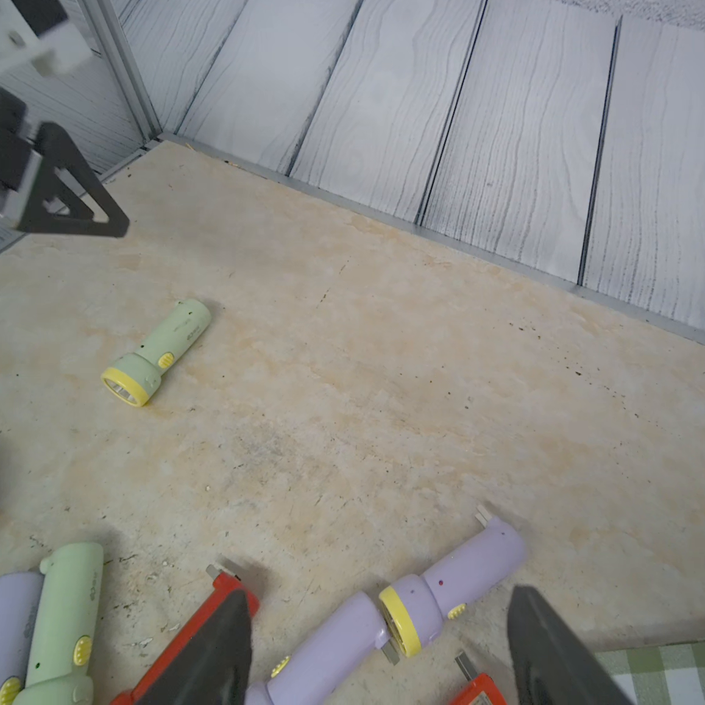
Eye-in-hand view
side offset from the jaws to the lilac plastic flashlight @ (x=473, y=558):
right by 6.6 centimeters
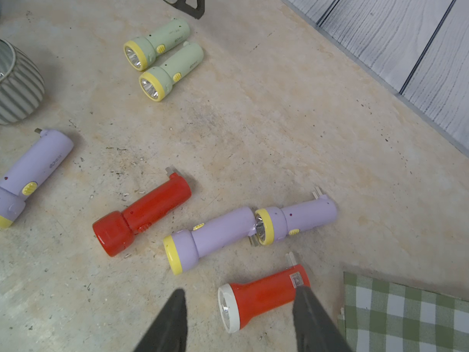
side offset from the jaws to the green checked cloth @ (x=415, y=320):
right by 22.6 centimeters
